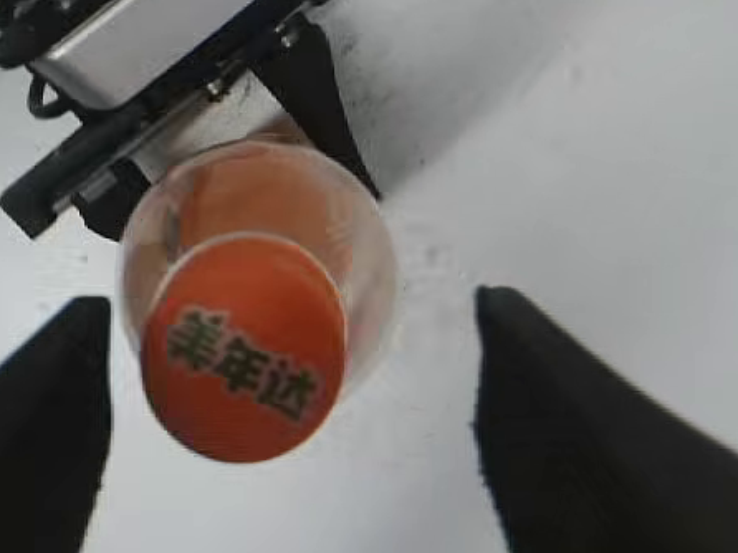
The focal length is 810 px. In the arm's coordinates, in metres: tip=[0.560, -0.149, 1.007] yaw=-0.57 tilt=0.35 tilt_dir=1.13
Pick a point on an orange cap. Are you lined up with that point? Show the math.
Orange cap: at (244, 348)
Where the gripper would land: (295, 358)
Error right in the picture ≈ -0.006 m
Error up in the picture ≈ 0.006 m
Picture right, in the arm's axes = (cos(yaw), sin(yaw)) = (cos(-0.57), sin(-0.57)) = (0.842, -0.540)
Picture up, in the arm's axes = (-sin(yaw), cos(yaw)) = (0.540, 0.842)
Move = error right · picture right + error up · picture up = -0.006 · (0.842, -0.540) + 0.006 · (0.540, 0.842) = (-0.002, 0.008) m
New position = tip + move = (0.560, -0.149) + (-0.002, 0.008) = (0.558, -0.141) m
Length of the move = √((-0.002)² + 0.008²) = 0.008 m
Lined up (within 0.02 m)? 0.008 < 0.02, so yes
